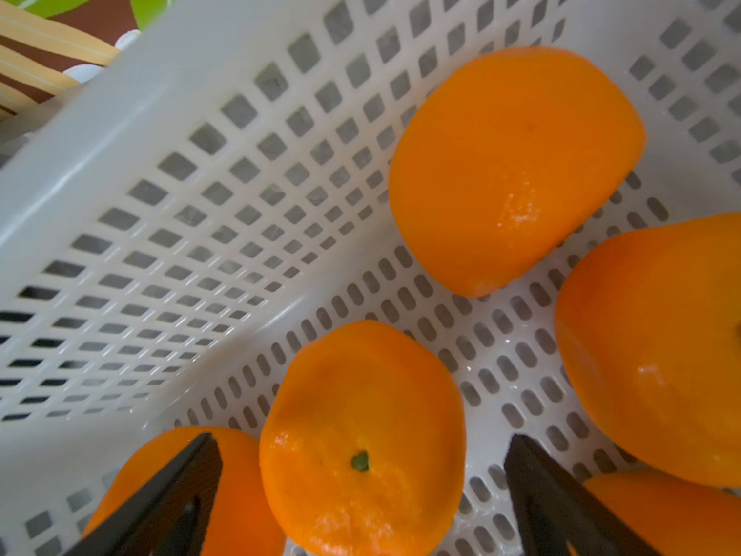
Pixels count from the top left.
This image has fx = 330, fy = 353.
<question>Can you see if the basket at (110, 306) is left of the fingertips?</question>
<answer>Yep.</answer>
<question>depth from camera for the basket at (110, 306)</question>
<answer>113mm.</answer>
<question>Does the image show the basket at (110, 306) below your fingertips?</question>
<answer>Nope.</answer>
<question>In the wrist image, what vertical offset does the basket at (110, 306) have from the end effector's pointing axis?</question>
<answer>Up by 26mm.</answer>
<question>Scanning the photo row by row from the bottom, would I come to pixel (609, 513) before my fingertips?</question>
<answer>Yep.</answer>
